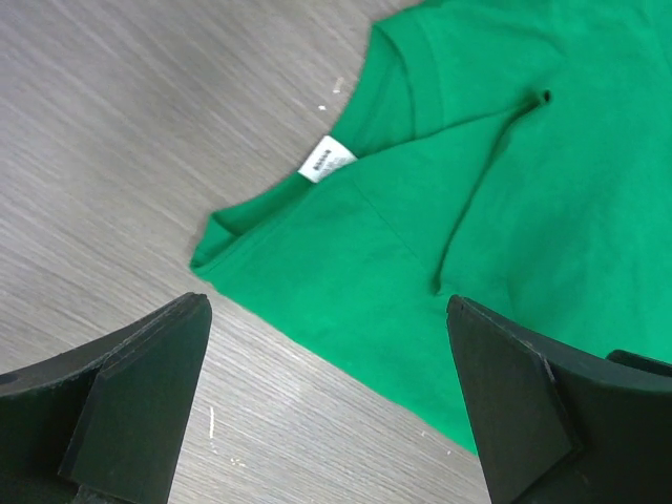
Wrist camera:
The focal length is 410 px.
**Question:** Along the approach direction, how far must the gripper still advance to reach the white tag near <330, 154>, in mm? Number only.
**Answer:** 139

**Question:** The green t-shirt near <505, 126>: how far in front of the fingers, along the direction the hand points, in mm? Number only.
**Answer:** 176

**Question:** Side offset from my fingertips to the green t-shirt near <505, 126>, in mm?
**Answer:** 126 to the right

